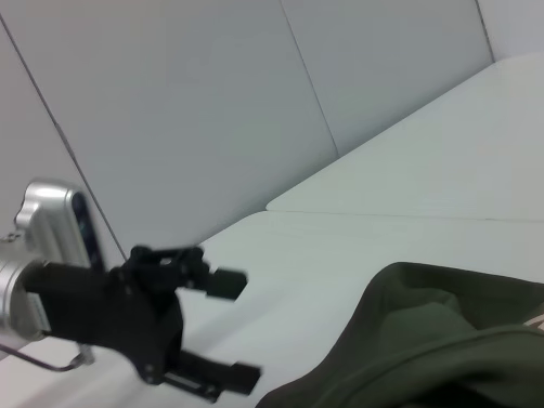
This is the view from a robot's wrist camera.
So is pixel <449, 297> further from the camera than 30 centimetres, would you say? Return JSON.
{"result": true}
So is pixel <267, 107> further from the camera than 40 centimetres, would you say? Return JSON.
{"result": true}
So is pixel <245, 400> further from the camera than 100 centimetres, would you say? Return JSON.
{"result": false}
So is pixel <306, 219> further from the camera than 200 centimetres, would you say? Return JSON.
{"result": false}
